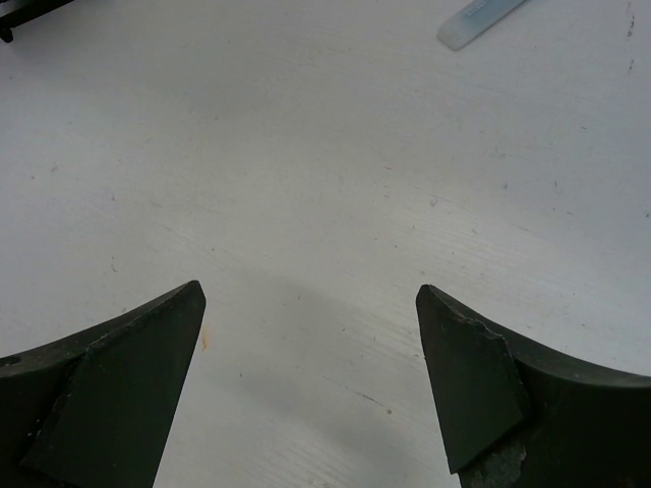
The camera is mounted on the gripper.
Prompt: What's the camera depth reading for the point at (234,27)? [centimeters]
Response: 34.5 cm

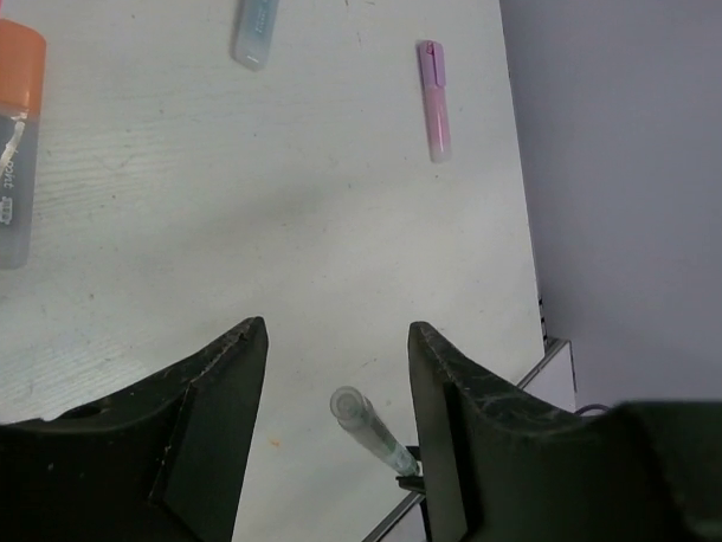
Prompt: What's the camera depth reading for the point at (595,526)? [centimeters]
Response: 3.8 cm

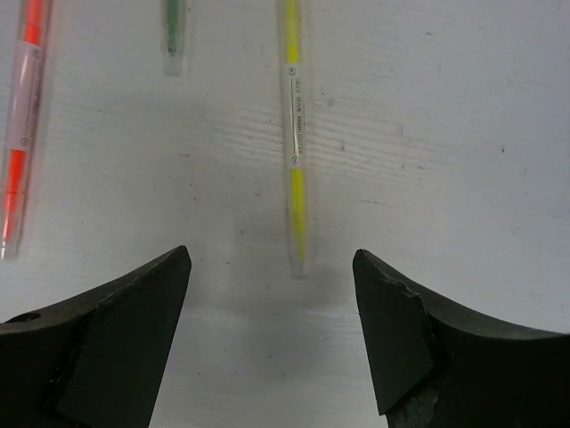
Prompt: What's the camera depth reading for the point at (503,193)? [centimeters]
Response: 17.9 cm

